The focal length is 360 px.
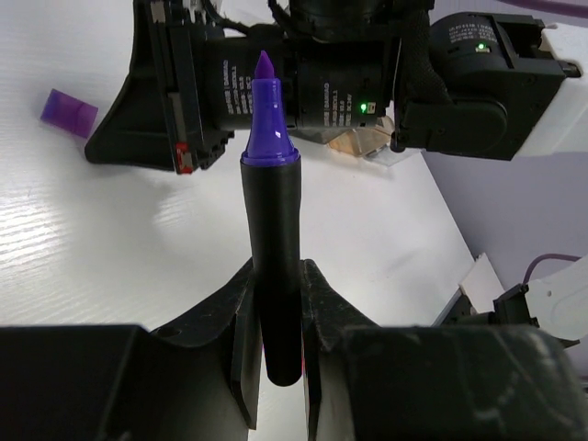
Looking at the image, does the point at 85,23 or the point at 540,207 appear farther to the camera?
the point at 540,207

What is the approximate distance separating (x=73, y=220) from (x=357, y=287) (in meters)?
0.297

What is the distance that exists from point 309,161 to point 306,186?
1.61 inches

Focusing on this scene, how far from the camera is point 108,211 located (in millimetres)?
255

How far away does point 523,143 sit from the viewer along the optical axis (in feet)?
0.665

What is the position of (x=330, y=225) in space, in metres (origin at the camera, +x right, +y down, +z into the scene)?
(0.040, 0.000, 0.429)

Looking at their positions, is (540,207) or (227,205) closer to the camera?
(227,205)

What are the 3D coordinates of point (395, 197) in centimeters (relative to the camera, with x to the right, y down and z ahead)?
(15.8, -4.6, 57.4)

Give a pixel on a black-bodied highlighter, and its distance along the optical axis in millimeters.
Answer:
[273,239], 98 millimeters

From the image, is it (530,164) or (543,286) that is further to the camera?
(530,164)

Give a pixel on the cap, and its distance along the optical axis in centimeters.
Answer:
[69, 112], 25.5 centimeters

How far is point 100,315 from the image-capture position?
0.227m

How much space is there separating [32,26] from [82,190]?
0.135 m

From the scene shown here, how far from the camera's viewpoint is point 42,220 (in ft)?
0.736

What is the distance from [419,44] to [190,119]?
12.9cm

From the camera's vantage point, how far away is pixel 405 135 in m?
0.199

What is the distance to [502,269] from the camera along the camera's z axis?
75.2 centimetres

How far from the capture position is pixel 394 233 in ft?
1.733

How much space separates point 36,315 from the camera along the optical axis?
0.204 meters
